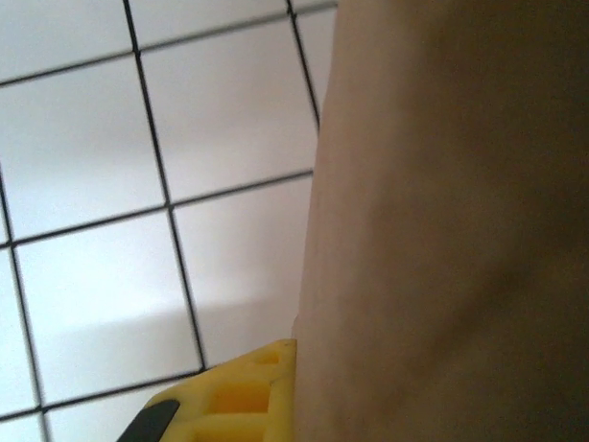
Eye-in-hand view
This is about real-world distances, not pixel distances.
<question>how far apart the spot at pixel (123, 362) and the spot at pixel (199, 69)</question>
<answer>18.4 cm.</answer>
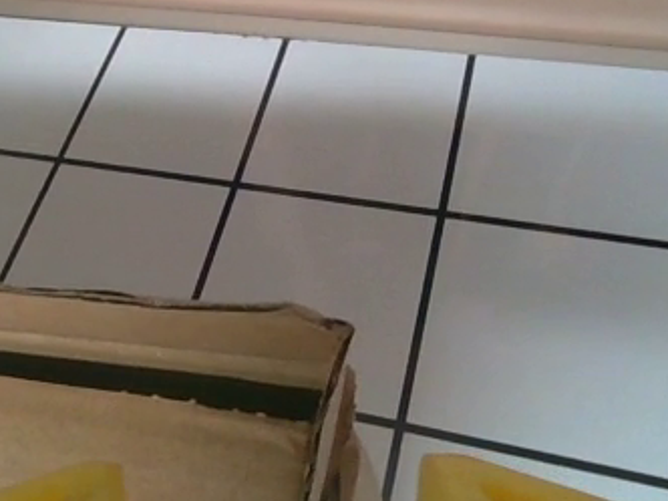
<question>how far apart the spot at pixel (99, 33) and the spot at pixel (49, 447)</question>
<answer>34.7 cm.</answer>
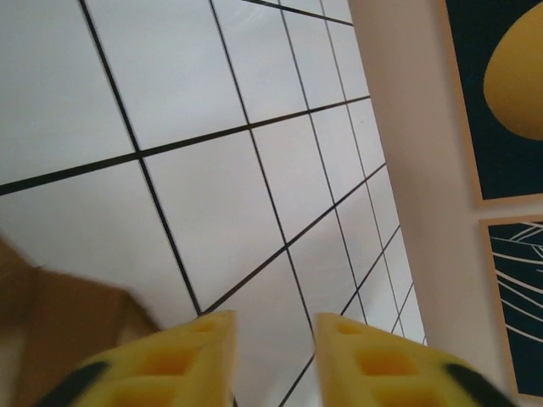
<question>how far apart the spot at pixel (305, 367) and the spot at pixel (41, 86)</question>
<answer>26.4 cm.</answer>
